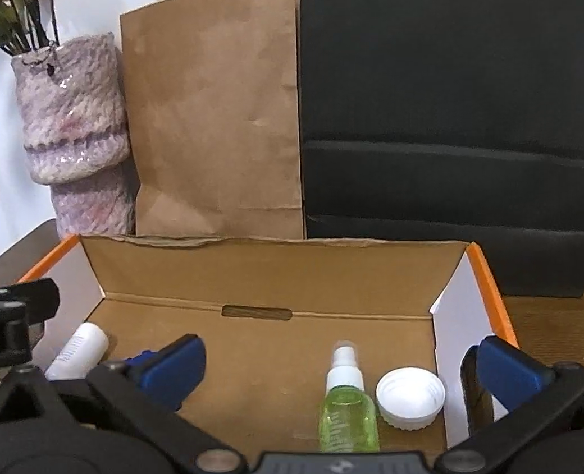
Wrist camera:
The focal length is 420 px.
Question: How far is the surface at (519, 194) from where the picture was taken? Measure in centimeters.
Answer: 28.9 cm.

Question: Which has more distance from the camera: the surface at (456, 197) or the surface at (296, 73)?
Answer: The surface at (296, 73).

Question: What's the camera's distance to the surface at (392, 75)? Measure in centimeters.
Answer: 28.2 cm.

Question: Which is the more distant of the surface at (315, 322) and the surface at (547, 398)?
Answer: The surface at (315, 322).

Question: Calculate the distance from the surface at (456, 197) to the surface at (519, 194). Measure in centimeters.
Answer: 5.2 cm.

